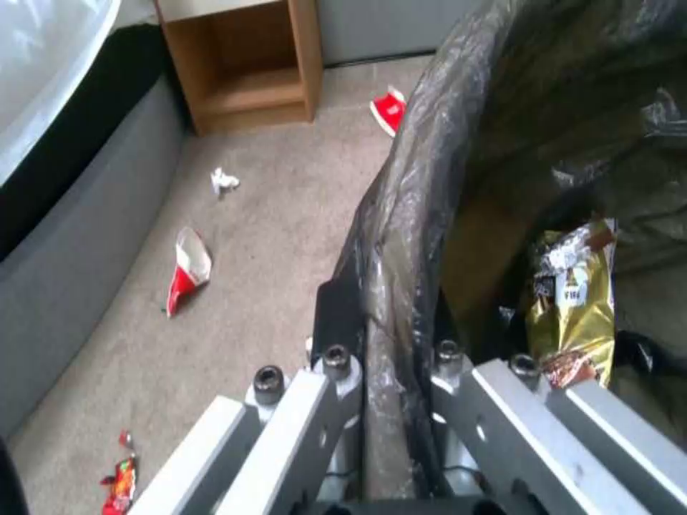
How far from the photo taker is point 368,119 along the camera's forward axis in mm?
1126

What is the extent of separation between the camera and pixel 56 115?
676 mm

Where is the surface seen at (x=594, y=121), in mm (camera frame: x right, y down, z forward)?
(125, -52, 174)

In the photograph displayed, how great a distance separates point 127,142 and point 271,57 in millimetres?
664

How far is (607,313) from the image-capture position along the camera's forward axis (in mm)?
192

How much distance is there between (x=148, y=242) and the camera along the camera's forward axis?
0.931m

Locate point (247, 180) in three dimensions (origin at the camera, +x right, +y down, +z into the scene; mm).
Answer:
(-278, -177, 1031)

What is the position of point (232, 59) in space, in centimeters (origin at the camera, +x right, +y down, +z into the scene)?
(-43.5, -60.4, 139.6)

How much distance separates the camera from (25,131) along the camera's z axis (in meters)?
0.628

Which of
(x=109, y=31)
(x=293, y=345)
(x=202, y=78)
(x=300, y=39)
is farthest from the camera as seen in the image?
(x=202, y=78)

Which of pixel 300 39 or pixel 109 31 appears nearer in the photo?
pixel 109 31

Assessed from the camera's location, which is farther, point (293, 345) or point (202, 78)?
point (202, 78)

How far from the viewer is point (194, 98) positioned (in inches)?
46.55

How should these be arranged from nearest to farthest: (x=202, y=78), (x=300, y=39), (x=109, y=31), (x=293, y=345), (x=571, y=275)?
(x=571, y=275) < (x=293, y=345) < (x=109, y=31) < (x=300, y=39) < (x=202, y=78)

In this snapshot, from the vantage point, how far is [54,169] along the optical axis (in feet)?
2.335

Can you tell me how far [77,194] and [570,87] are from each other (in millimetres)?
905

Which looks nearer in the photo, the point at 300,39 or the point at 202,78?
the point at 300,39

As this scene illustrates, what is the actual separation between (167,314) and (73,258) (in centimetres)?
21.2

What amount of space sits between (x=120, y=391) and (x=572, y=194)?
2.528ft

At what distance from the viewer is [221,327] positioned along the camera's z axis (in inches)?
28.78

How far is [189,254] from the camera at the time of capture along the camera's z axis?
77.2 centimetres

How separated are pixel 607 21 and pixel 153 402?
744 millimetres

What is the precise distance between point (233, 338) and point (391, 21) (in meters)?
1.048
